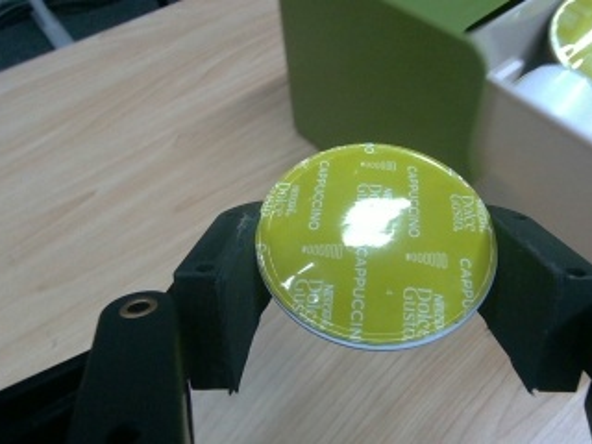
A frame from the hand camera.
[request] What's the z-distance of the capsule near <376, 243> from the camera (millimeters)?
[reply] 90 millimeters.
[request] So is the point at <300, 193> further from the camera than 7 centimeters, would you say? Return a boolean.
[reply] True
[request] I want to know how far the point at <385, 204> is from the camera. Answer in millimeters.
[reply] 95 millimeters.
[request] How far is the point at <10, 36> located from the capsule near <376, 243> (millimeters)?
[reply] 1974 millimeters.
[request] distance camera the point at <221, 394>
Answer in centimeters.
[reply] 20.7 centimeters.
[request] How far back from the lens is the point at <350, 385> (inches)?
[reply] 8.0 inches.
